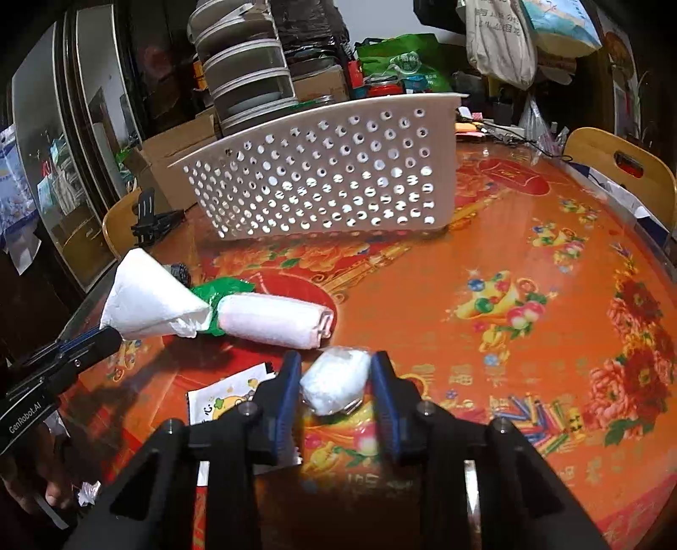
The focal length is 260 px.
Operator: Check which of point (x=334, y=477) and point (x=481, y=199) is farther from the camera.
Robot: point (x=481, y=199)
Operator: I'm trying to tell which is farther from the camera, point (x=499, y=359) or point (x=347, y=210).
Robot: point (x=347, y=210)
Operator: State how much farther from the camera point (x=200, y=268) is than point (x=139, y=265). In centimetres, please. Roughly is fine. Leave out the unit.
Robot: 16
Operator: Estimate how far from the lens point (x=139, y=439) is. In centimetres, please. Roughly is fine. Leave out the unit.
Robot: 13
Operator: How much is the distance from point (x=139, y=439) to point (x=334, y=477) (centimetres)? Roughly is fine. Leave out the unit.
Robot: 15
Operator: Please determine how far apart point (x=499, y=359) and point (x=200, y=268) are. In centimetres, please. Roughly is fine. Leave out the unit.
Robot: 31
